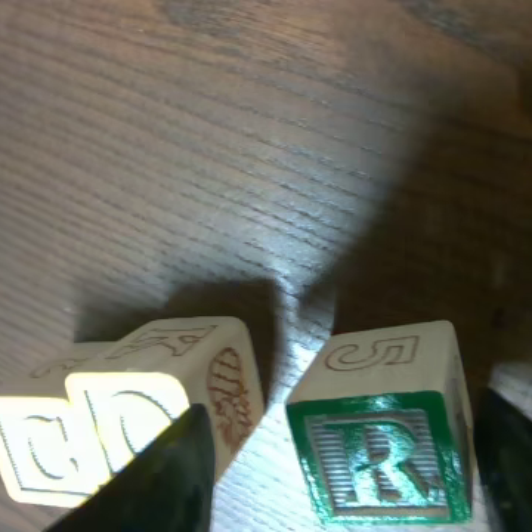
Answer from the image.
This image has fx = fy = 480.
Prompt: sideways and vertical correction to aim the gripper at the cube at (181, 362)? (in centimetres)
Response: left by 3, up by 1

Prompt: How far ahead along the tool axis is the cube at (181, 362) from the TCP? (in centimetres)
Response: 1

